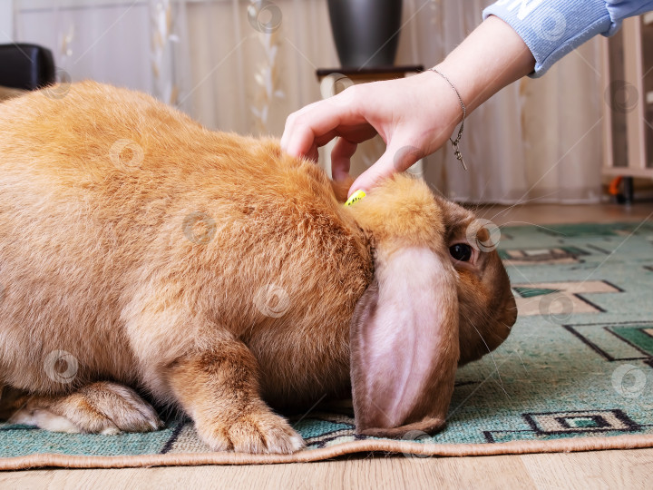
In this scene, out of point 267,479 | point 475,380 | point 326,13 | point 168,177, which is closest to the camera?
point 267,479

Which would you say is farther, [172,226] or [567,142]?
[567,142]

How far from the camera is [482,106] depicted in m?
4.40

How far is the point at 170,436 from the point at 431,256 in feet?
1.45

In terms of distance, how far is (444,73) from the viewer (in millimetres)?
1224

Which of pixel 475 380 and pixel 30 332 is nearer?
pixel 30 332

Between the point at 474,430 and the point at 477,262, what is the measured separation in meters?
0.26

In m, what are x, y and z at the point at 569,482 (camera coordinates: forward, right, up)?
(0.82, 0.28, -0.27)

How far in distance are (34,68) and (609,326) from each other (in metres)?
2.86

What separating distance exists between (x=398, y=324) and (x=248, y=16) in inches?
140

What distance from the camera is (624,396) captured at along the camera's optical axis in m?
1.10

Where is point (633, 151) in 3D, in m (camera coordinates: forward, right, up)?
(3.99, 1.70, 0.52)

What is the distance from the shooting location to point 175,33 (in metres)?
4.22

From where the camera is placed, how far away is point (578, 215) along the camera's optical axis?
12.4ft

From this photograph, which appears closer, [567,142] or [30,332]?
[30,332]

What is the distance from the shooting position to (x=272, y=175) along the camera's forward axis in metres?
1.05

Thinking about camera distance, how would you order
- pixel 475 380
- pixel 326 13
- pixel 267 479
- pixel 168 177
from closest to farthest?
pixel 267 479, pixel 168 177, pixel 475 380, pixel 326 13

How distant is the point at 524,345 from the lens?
1.45 meters

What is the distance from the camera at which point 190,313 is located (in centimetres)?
94

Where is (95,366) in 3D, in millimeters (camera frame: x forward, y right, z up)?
(1047, -337, -177)

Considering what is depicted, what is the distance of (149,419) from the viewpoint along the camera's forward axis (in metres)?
1.03

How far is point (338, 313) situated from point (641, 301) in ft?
3.63

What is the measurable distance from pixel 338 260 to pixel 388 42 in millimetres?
2815
